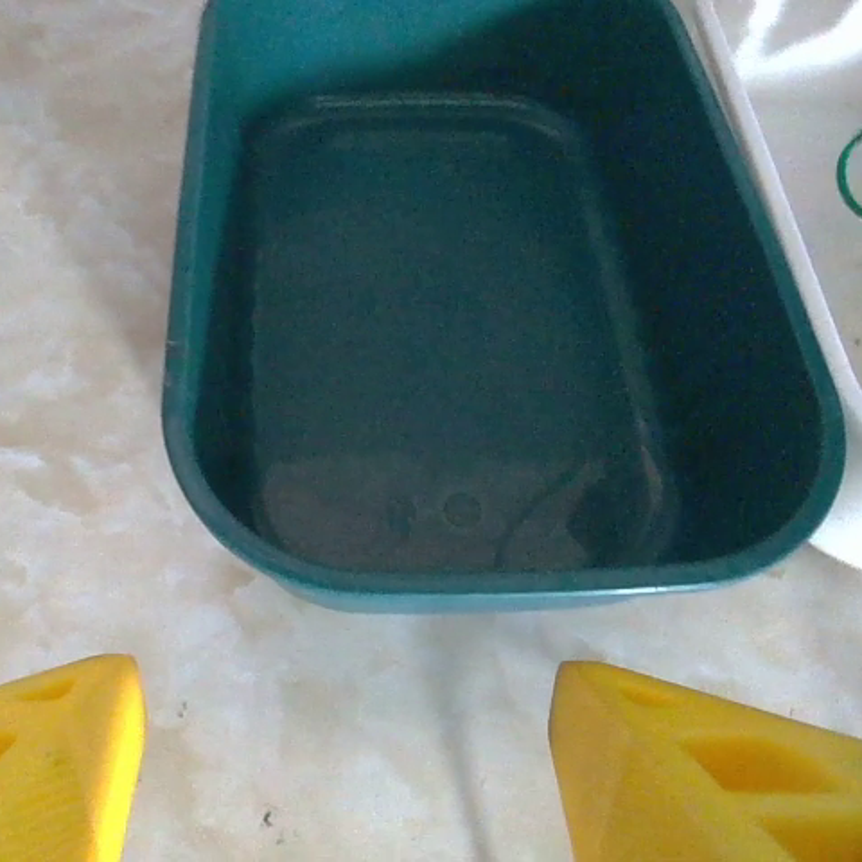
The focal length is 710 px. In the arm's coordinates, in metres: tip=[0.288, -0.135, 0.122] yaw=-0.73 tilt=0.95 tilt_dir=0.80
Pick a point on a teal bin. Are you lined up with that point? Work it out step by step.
Teal bin: at (426, 343)
Going straight down, the gripper lands at: (321, 758)
Offset right in the image ≈ 0.034 m
Offset up in the image ≈ 0.133 m
Image right, in the arm's axes = (cos(yaw), sin(yaw)) = (cos(-0.73), sin(-0.73)) = (0.745, -0.667)
Image up, in the arm's axes = (-sin(yaw), cos(yaw)) = (0.667, 0.745)
Move = offset right × image right + offset up × image up = 0.034 × (0.745, -0.667) + 0.133 × (0.667, 0.745) = (0.114, 0.076) m
Target = tip + move = (0.288, -0.135) + (0.114, 0.076) = (0.402, -0.059) m
Distance to move = √(0.114² + 0.076²) = 0.137 m
Lined up (within 0.02 m)? 0.137 ≥ 0.02, so no
